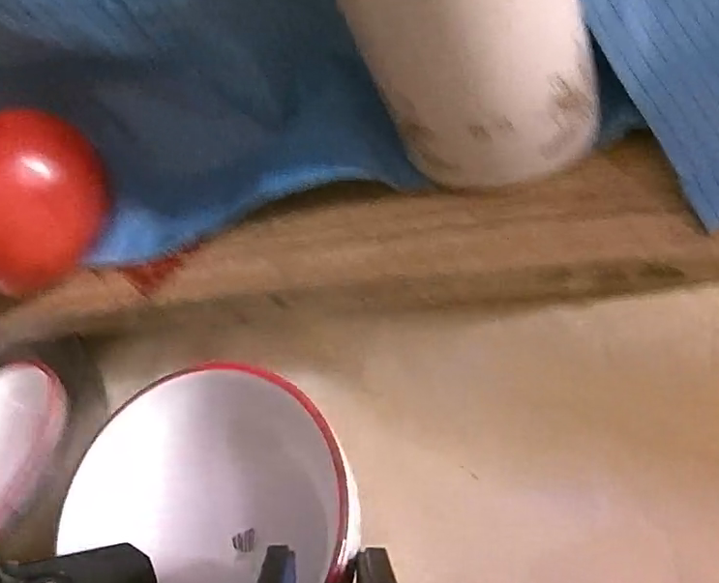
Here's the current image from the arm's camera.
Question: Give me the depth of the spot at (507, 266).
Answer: In camera coordinates, the spot at (507, 266) has a depth of 17.3 centimetres.

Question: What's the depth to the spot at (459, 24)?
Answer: The range from the camera to the spot at (459, 24) is 15.4 centimetres.

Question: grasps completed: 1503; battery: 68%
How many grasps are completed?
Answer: 1503 grasps are completed.

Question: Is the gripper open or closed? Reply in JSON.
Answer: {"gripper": "open"}

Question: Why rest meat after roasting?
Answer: Resting lets the juices settle back into the meat, so less is lost when it is carved.

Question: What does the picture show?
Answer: A gripper is over a white cup-like container with a red rim, near a blue cloth, a shiny red rounded object and a whitish cylinder on a wooden surface.

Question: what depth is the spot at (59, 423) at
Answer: The photo places the spot at (59, 423) at a depth of 22.7 centimetres.

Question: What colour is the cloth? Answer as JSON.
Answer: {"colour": "blue"}

